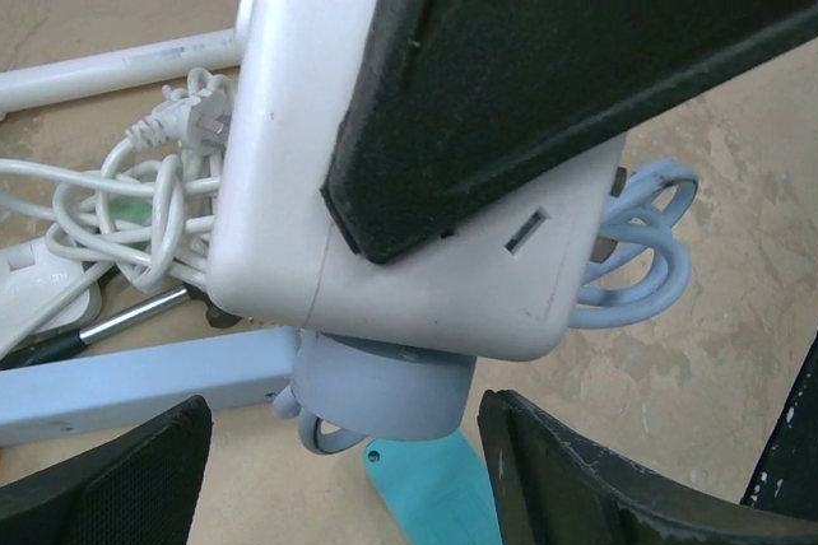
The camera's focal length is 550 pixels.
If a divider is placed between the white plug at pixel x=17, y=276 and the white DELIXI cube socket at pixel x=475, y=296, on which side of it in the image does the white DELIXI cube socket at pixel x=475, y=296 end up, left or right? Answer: right
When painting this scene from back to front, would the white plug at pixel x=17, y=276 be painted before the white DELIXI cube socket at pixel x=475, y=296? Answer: yes
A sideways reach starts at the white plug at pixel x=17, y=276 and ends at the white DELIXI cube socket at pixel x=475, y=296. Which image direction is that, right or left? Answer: right
